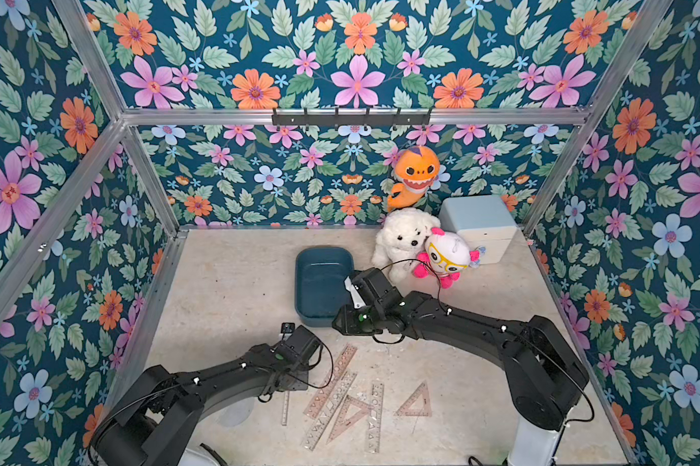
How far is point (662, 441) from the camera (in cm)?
77.6
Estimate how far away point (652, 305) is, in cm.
80.3
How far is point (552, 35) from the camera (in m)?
0.822
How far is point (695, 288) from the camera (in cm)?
70.4
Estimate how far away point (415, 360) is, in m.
0.934
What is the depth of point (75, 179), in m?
0.782
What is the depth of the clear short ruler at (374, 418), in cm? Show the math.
True size ≈ 15.3 cm
Opposite edges: (372, 453), (377, 382)
Apparent size = √((377 - 372)² + (453 - 382)²) = 71 px
Focal length ≈ 370 px
Distance from the camera = focal length × true size / apparent size = 370 × 15.3 / 71 = 79.7 cm
